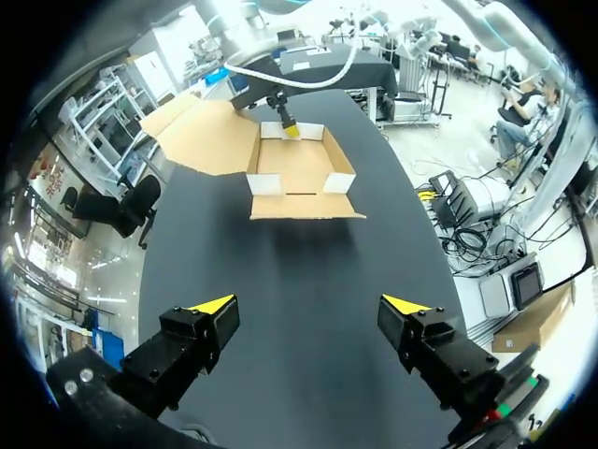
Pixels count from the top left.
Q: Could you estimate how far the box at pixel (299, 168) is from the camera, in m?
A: Roughly 0.33 m.
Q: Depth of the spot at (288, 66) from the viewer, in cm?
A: About 97 cm.
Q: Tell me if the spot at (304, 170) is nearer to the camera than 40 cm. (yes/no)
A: yes
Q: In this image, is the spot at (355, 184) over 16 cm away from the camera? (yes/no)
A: yes
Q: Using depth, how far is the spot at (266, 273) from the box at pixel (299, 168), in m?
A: 0.19 m
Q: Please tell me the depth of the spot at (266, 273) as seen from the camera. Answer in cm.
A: That's 34 cm.
